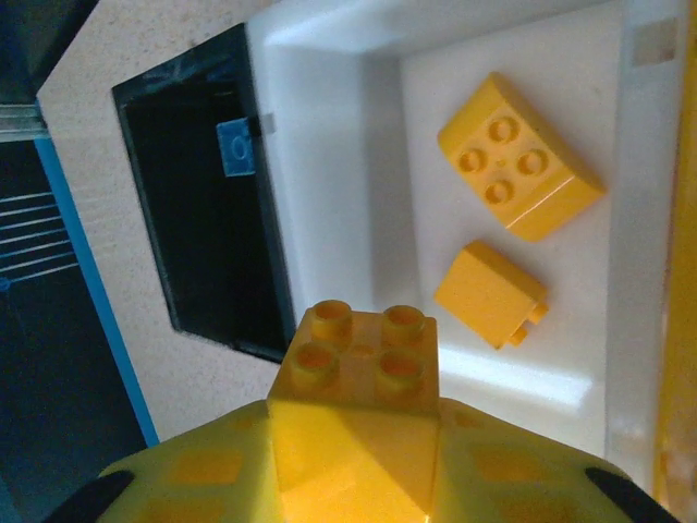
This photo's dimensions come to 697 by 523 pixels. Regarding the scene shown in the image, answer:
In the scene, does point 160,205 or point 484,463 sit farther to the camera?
point 160,205

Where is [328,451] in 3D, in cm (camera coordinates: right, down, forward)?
(-0.4, 3.4, 7.8)

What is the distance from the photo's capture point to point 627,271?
0.297 ft

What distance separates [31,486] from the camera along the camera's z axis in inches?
23.59

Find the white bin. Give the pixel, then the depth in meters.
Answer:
(349, 131), 0.175 meters

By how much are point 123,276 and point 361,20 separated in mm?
488

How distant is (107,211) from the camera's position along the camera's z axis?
19.24 inches

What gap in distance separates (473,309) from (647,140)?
0.116m

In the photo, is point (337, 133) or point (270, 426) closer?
point (270, 426)

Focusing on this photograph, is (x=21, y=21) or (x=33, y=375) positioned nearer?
(x=21, y=21)

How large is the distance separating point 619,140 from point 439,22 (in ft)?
0.268

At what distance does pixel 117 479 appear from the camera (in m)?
0.061

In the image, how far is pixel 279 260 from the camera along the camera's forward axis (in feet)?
0.556

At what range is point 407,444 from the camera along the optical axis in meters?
0.075

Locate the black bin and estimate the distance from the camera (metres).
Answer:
(208, 251), 0.264 metres

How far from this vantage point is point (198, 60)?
0.550 feet

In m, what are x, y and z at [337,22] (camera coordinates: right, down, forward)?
(-0.004, -0.073, 0.127)

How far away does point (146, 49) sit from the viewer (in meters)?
0.333

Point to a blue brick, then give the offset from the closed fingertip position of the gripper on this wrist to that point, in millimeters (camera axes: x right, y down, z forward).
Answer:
(236, 147), offset (-68, -104, 157)

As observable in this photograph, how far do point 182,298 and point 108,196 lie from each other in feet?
0.962
